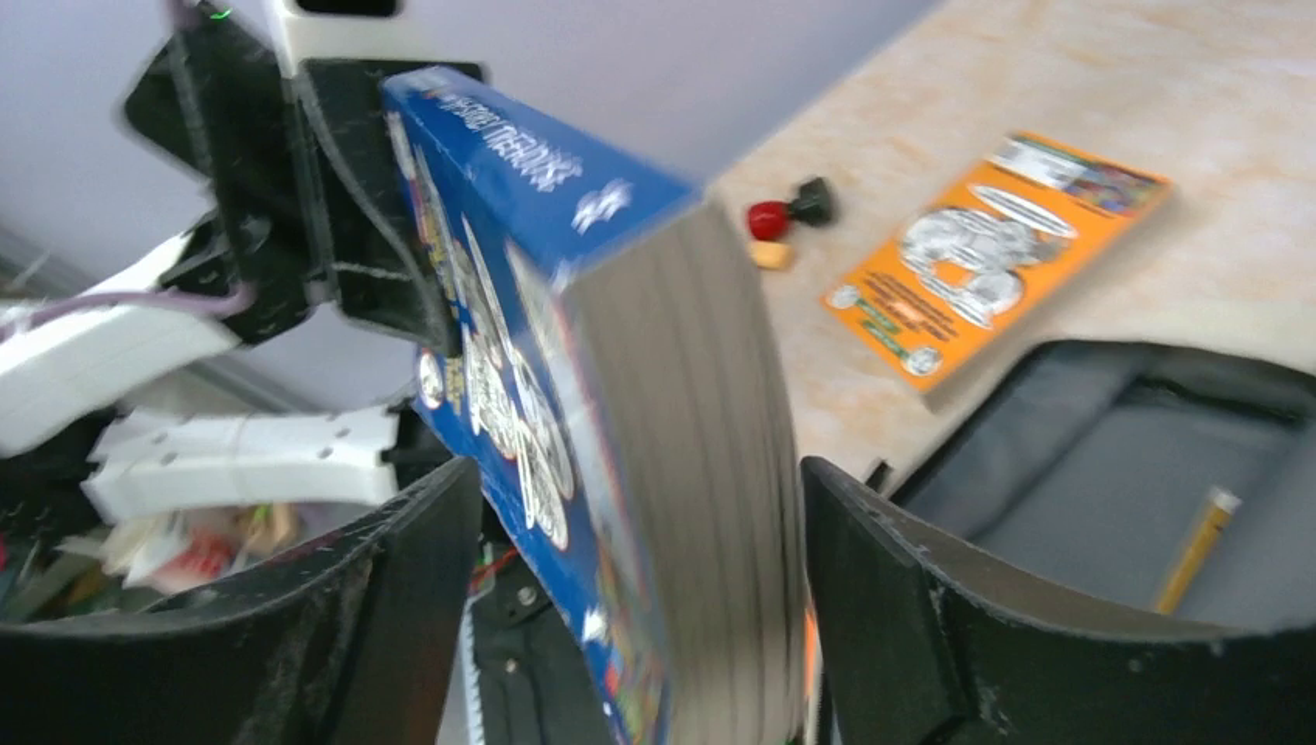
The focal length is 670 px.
Question: Estimate the physical length of the orange book at (993, 249) from the picture.
[A] 10.2 centimetres
[B] 20.5 centimetres
[C] 5.1 centimetres
Answer: B

Question: i need the depth for the yellow pencil at (1192, 547)
[A] 3.9 centimetres
[B] 7.9 centimetres
[C] 31.5 centimetres
[D] 15.7 centimetres
Answer: C

Question: Length of the straight line joining the orange book at (993, 249) and the yellow pencil at (1192, 547)?
[A] 2.1 centimetres
[B] 10.0 centimetres
[C] 21.9 centimetres
[D] 4.6 centimetres
Answer: C

